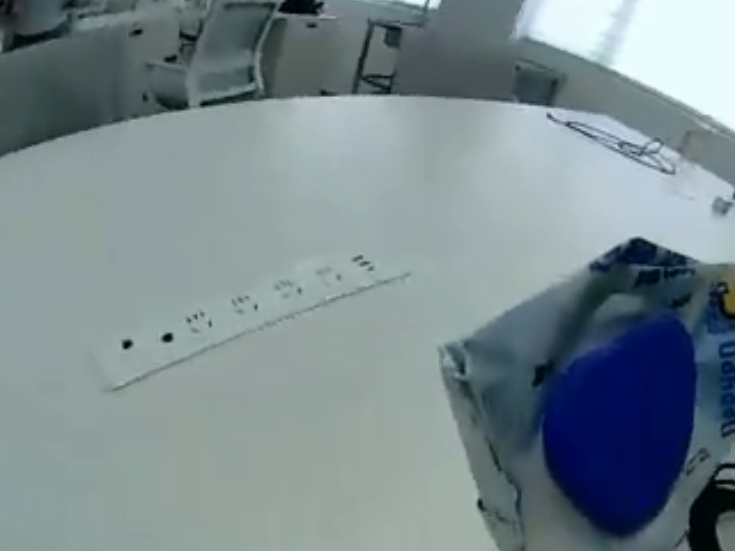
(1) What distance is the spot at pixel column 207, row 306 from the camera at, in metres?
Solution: Around 0.383 metres.
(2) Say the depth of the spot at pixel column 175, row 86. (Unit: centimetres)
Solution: Around 216.4 centimetres.
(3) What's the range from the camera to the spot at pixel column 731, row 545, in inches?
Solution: Around 9.0 inches.
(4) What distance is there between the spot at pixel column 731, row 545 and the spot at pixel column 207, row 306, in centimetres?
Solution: Around 44.4 centimetres.
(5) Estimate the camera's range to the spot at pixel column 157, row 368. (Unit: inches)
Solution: Around 12.6 inches.
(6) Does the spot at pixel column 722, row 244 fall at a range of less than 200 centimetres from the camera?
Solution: Yep.
